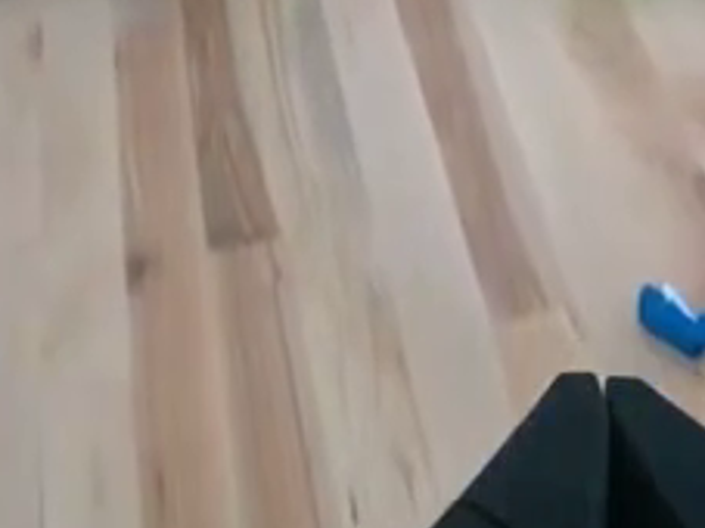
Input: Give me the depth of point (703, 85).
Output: 54cm
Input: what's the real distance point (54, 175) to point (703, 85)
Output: 37cm
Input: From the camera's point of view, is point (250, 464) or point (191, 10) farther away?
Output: point (191, 10)
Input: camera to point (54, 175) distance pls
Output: 60cm
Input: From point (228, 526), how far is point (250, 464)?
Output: 3cm
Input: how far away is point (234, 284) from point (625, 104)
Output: 23cm
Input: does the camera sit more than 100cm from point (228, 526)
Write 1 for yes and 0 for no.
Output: 0
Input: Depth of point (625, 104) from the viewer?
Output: 55cm
